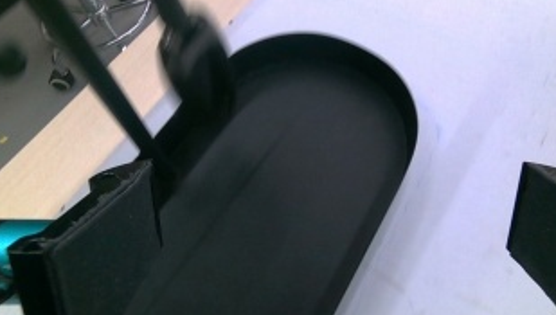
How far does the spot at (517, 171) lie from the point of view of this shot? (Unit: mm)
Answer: 268
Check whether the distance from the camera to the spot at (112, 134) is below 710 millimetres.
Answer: yes
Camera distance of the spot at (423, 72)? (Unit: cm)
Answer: 31.9
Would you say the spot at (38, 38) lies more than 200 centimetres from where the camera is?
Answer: no
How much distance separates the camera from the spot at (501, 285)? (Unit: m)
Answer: 0.231
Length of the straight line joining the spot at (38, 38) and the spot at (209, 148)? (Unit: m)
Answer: 1.302
